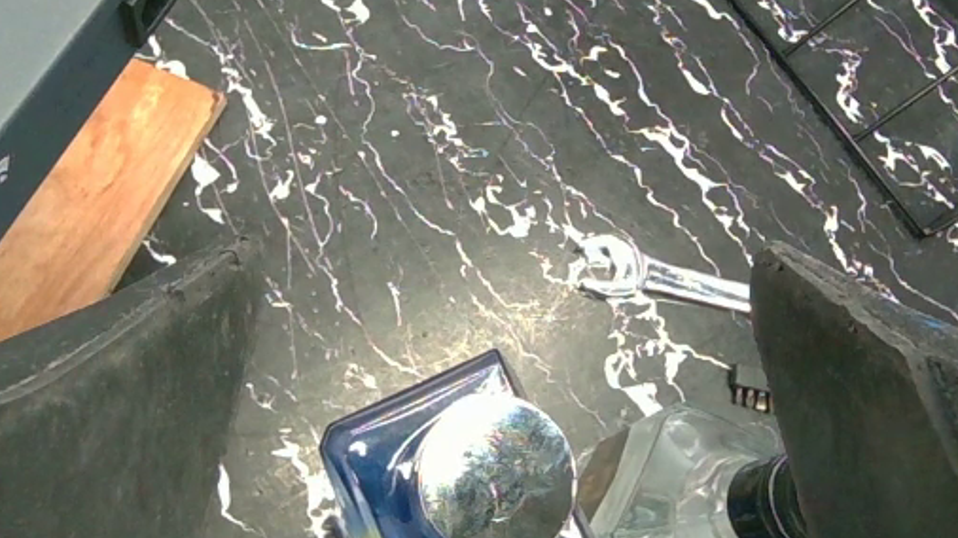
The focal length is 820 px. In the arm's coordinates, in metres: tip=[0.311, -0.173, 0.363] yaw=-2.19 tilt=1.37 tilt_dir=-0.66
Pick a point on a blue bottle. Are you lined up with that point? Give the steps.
Blue bottle: pixel (451, 470)
Where the gripper would land if it went straight down: (450, 355)
Offset right in the image: about -0.003 m
Offset up in the image: about -0.032 m
Image right, in the arm's axes = (cos(yaw), sin(yaw)) = (cos(-2.19), sin(-2.19)) = (-0.580, -0.814)
Image up, in the arm's axes = (-sin(yaw), cos(yaw)) = (0.814, -0.580)
Move = offset right * image right + offset up * image up = -0.003 * (-0.580, -0.814) + (-0.032) * (0.814, -0.580) = (-0.024, 0.021) m
Target = tip + move = (0.311, -0.173) + (-0.024, 0.021) = (0.287, -0.152) m
Distance to move = sqrt((-0.024)^2 + 0.021^2) = 0.032 m
Lined up (within 0.02 m)? 0.032 >= 0.02, so no
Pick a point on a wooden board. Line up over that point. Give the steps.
Wooden board: pixel (67, 249)
Where the gripper would land if it went straight down: (450, 355)
Offset right in the image: about -0.187 m
Offset up in the image: about 0.117 m
Image right, in the arm's axes = (cos(yaw), sin(yaw)) = (cos(-2.19), sin(-2.19)) = (-0.580, -0.814)
Image up, in the arm's axes = (-sin(yaw), cos(yaw)) = (0.814, -0.580)
Move = offset right * image right + offset up * image up = -0.187 * (-0.580, -0.814) + 0.117 * (0.814, -0.580) = (0.204, 0.084) m
Target = tip + move = (0.311, -0.173) + (0.204, 0.084) = (0.515, -0.089) m
Distance to move = sqrt(0.204^2 + 0.084^2) = 0.221 m
Lined up before moving (within 0.02 m)? 0.221 >= 0.02, so no
